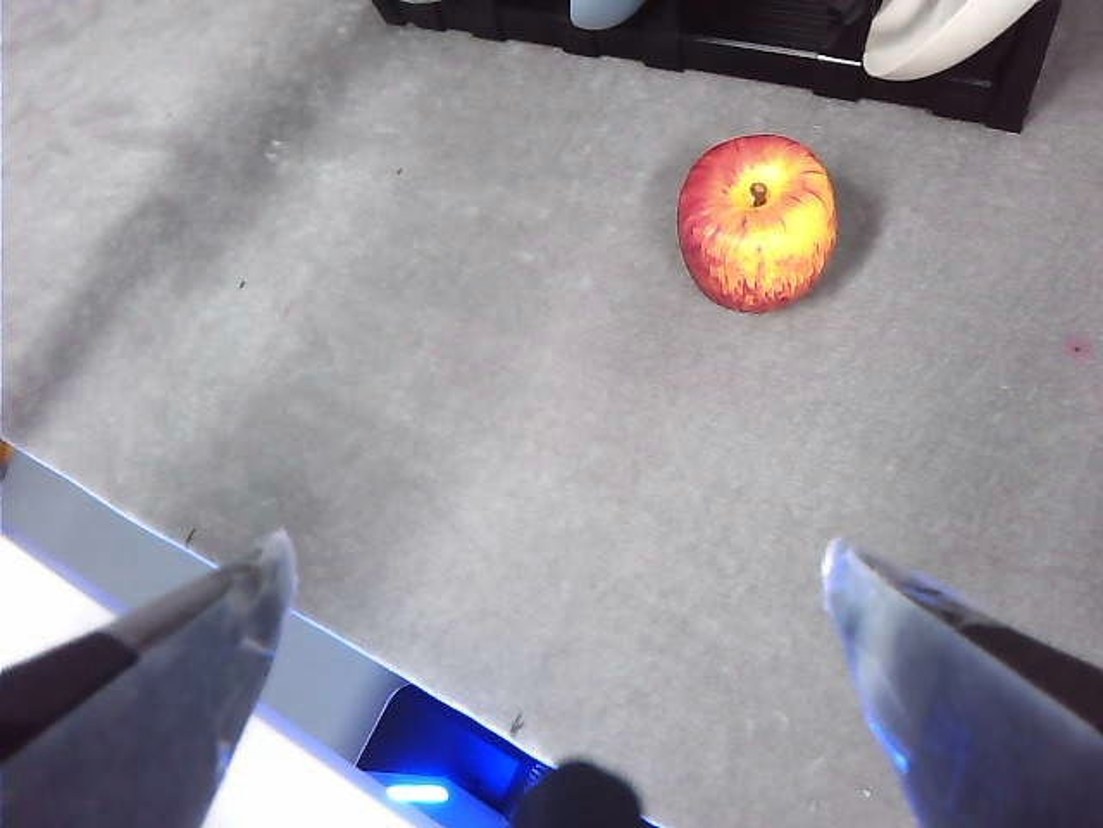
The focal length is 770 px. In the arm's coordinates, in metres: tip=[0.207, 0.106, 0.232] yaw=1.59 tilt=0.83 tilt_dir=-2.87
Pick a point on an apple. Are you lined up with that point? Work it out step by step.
Apple: at (755, 202)
Where the gripper would land if it went straight down: (700, 684)
Gap right in the image: about 0.043 m
Gap up in the image: about 0.192 m
Image right, in the arm's axes = (cos(yaw), sin(yaw)) = (cos(1.59), sin(1.59)) = (-0.019, 1.000)
Image up, in the arm's axes = (-sin(yaw), cos(yaw)) = (-1.000, -0.019)
Move = gap right * image right + gap up * image up = 0.043 * (-0.019, 1.000) + 0.192 * (-1.000, -0.019) = (-0.193, 0.039) m
New position = tip + move = (0.207, 0.106) + (-0.193, 0.039) = (0.014, 0.145) m
Distance to move = sqrt((-0.193)^2 + 0.039^2) = 0.197 m
Lined up (within 0.02 m)? 0.197 >= 0.02, so no
